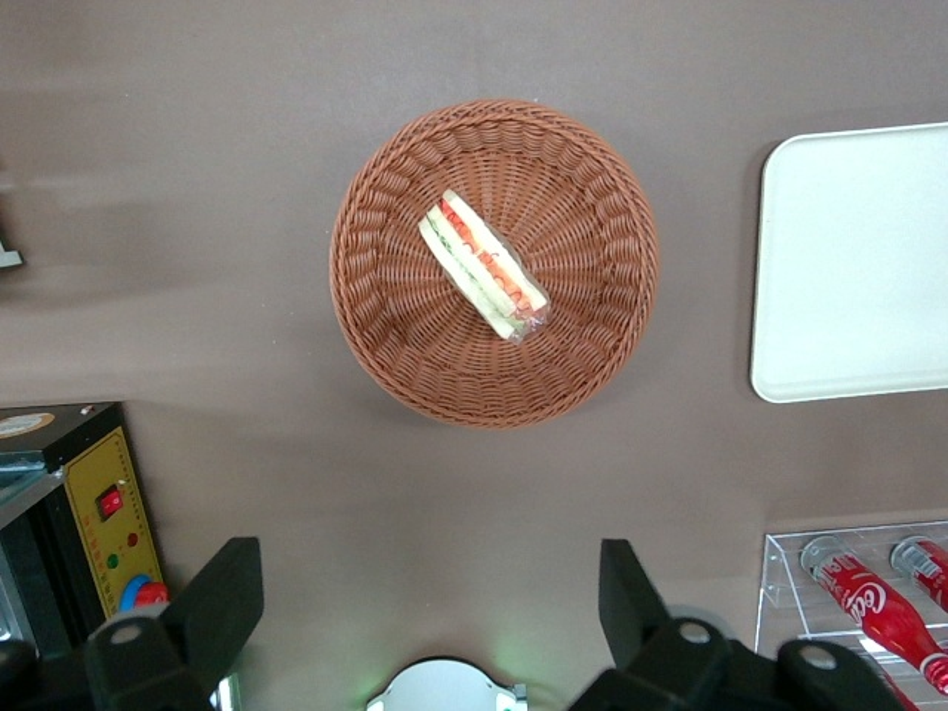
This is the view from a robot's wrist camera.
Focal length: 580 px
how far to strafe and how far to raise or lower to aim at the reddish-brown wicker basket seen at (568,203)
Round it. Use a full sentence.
Pointing the fingers straight at the reddish-brown wicker basket seen at (568,203) calls for a shift of 10 cm to the right and 14 cm up.
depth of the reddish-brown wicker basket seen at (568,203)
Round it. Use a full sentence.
In this image, the depth of the reddish-brown wicker basket seen at (568,203) is roughly 53 cm.
